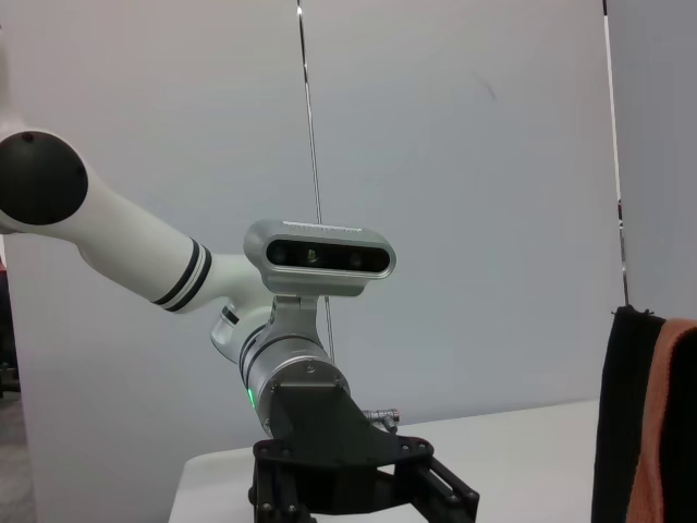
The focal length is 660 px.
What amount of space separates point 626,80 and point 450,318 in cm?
39.4

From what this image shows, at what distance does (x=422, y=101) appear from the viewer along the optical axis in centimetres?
88.0

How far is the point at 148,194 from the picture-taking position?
84.2cm

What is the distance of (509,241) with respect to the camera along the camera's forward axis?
2.964 ft

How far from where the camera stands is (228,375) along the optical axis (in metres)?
0.872

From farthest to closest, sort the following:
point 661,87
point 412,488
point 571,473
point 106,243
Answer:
1. point 661,87
2. point 571,473
3. point 106,243
4. point 412,488

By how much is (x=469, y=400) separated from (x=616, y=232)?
1.016ft

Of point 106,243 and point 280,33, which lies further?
point 280,33

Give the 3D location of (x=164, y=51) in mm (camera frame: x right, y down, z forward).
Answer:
(-240, -265, 837)

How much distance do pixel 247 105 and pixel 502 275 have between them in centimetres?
40.9

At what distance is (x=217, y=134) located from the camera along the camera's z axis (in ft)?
2.785

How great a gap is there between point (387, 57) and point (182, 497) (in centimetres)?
59.1

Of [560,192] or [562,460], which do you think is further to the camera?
[560,192]

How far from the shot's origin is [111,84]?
0.830 metres

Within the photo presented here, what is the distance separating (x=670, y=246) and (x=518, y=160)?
8.65 inches

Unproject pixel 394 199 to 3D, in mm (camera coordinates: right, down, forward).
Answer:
(52, -84, 881)

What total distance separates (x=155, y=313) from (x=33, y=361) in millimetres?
160

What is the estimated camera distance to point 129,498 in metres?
0.864

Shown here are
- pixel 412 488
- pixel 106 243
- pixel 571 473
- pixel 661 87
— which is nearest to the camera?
pixel 412 488

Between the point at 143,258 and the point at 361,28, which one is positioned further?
the point at 361,28

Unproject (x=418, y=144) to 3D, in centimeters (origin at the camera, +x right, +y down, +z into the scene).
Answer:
(8.4, -15.8, 88.2)

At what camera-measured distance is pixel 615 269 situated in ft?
3.033

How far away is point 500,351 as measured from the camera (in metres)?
0.907
